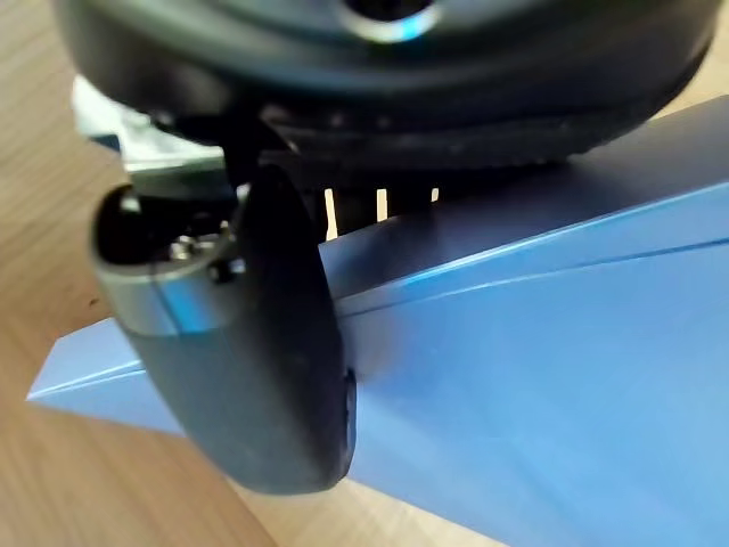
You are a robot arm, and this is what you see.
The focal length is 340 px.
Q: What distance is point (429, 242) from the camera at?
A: 8.3 centimeters
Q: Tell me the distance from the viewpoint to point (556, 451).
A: 11.3 centimeters
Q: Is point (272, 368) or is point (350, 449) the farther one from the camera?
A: point (350, 449)
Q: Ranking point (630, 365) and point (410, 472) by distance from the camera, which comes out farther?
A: point (410, 472)
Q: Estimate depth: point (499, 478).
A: 13.0 centimeters
